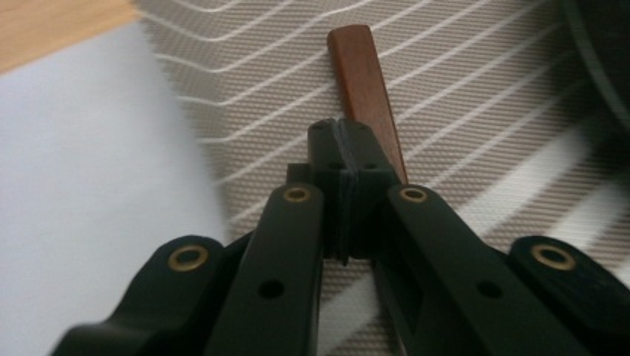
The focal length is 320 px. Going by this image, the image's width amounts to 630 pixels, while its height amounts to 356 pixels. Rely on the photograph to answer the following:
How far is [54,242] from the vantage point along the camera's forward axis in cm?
9.9

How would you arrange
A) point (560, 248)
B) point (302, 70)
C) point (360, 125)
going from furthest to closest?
point (302, 70)
point (360, 125)
point (560, 248)

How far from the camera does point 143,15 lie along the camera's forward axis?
3.60 inches

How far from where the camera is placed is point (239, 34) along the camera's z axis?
123 mm

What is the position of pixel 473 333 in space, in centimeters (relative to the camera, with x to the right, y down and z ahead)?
(2.3, 2.2, 4.6)

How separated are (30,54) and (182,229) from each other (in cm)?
8.9

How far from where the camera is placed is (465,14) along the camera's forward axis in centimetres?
13.4

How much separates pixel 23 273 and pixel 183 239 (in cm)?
6.8

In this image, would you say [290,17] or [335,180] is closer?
[335,180]

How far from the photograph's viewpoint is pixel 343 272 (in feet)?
0.332

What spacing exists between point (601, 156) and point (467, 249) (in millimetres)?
100

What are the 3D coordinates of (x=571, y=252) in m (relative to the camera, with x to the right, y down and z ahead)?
(0.050, 0.015, 0.062)

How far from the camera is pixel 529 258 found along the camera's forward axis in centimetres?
6.1

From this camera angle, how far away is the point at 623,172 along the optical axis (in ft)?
0.388

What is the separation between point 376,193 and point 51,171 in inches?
4.14

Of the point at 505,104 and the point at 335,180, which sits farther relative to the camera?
the point at 505,104

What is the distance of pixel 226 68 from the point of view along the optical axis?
4.67 inches

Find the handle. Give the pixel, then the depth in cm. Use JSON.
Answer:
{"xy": [364, 82], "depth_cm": 11.3}
